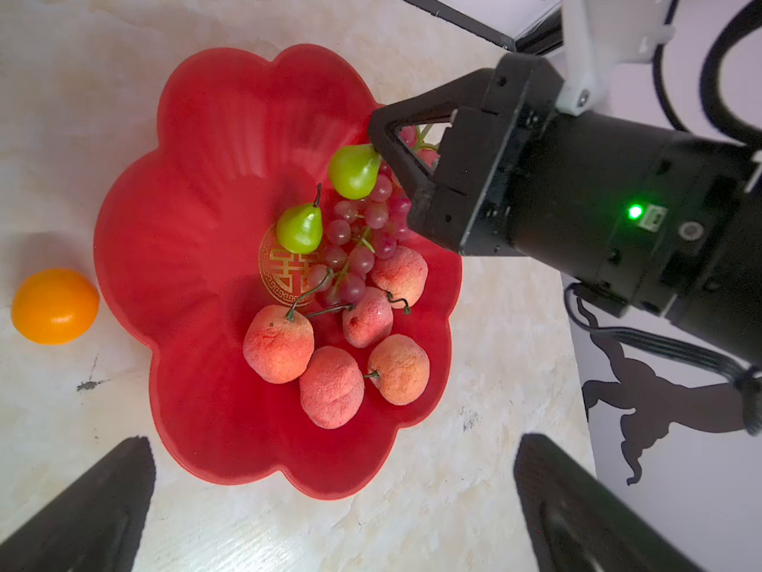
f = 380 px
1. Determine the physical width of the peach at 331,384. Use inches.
Side to side, the width of the peach at 331,384 is about 1.5 in.
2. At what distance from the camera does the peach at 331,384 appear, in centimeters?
Relative to the camera, the peach at 331,384 sits at a depth of 22.8 cm.
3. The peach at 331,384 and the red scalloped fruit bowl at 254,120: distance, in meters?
The peach at 331,384 and the red scalloped fruit bowl at 254,120 sit about 0.161 m from each other.
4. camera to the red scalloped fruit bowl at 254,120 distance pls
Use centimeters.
Seen from the camera, the red scalloped fruit bowl at 254,120 lies at a depth of 24.6 cm.
